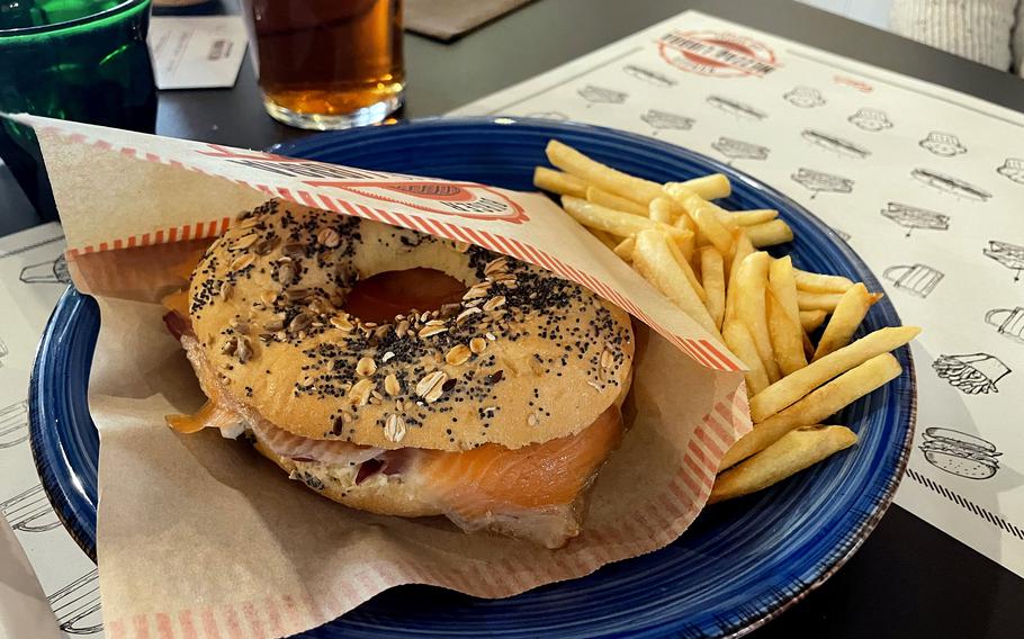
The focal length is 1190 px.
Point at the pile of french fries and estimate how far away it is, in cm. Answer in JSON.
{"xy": [739, 308], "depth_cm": 34.3}
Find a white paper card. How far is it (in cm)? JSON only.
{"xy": [197, 51], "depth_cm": 56.5}
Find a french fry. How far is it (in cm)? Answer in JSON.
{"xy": [817, 405], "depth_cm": 32.0}
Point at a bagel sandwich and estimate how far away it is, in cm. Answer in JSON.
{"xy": [407, 372], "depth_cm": 31.3}
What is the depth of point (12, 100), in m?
0.393
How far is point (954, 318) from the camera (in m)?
0.404
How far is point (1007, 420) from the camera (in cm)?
36.3
